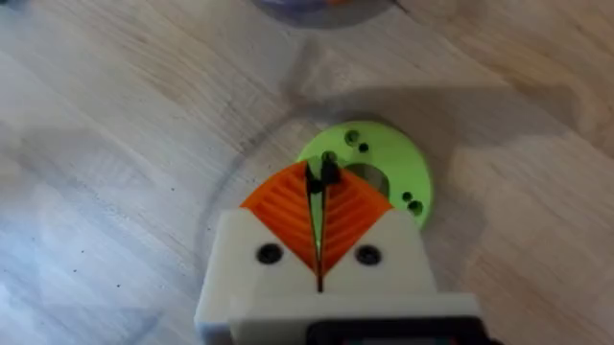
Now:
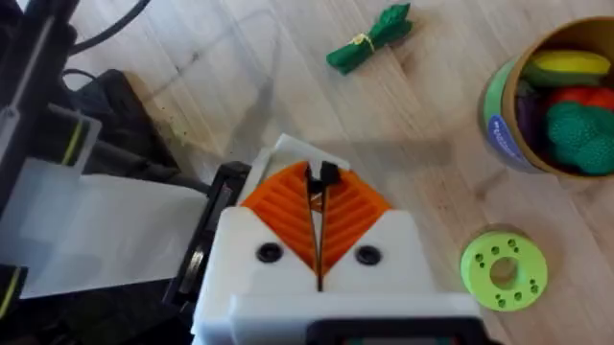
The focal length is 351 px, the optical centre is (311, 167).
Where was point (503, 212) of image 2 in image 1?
[338, 103]
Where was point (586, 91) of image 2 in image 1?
out of view
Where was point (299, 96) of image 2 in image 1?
out of view
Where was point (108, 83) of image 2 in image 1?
out of view
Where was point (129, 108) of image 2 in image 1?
out of view
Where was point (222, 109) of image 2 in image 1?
out of view
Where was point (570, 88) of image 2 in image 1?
out of view
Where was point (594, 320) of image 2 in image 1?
[554, 213]
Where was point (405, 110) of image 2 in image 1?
[128, 15]
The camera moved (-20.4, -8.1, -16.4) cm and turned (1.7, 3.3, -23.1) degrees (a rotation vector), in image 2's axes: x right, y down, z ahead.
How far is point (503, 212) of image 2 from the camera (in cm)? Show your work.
Match in image 1: (338, 103)
Lens distortion: small
Without the rotation = (338, 103) rotated by (-1.7, -3.3, 23.1) degrees = (339, 125)
Parallax in x = 339 − 503 = -164 px
Pixels from centre = 339 − 311 = 28 px
Depth = (focal length × move right − pixels from centre × move ahead) / parallax = (351 × (-20.4) − 28 × (-16.4)) / (-164) = (-7160.4 − (-459.2)) / (-164) = -6701.2 / (-164) = 40.9 cm
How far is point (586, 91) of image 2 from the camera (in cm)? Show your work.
Match in image 1: out of view, so can't triangulate
Depth by eye ≈ 34.6 cm
